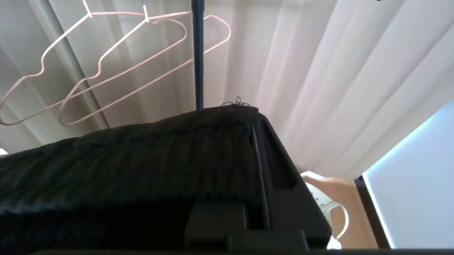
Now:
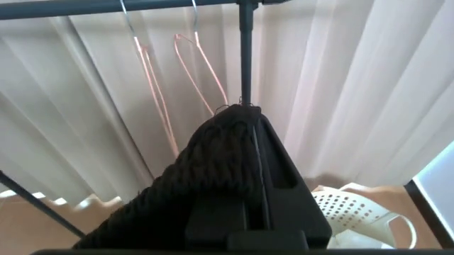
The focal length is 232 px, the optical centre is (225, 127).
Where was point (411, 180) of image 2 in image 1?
[360, 176]
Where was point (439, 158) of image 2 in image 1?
[386, 158]
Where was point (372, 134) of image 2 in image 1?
[329, 129]
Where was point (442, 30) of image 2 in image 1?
[396, 40]
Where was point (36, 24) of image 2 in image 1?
out of view
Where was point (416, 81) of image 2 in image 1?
[371, 85]
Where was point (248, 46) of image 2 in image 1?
[200, 26]
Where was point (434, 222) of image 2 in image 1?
[372, 214]
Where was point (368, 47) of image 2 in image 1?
[330, 46]
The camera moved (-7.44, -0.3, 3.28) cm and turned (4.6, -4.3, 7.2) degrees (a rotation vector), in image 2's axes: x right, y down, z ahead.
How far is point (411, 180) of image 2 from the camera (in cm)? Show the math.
Match in image 1: (360, 176)
Lens distortion: small
Corrected for the turn = (360, 176) rotated by (-4.6, 4.3, -7.2) degrees = (394, 179)
Disparity in x = 394 − 411 = -17 px
Pixels from centre = 394 − 225 = 169 px
Depth = (focal length × move right − pixels from centre × move ahead) / disparity = (232 × (-7.44) − 169 × 3.28) / (-17) = (-1726.08 − 554.32) / (-17) = -2280.4 / (-17) = 134.1 cm
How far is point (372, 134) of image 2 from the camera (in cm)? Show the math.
Match in image 1: (329, 129)
Lens distortion: small
Corrected for the turn = (329, 129) rotated by (-4.6, 4.3, -7.2) degrees = (351, 133)
Disparity in x = 351 − 372 = -21 px
Pixels from centre = 351 − 225 = 126 px
Depth = (focal length × move right − pixels from centre × move ahead) / disparity = (232 × (-7.44) − 126 × 3.28) / (-21) = (-1726.08 − 413.28) / (-21) = -2139.36 / (-21) = 101.9 cm
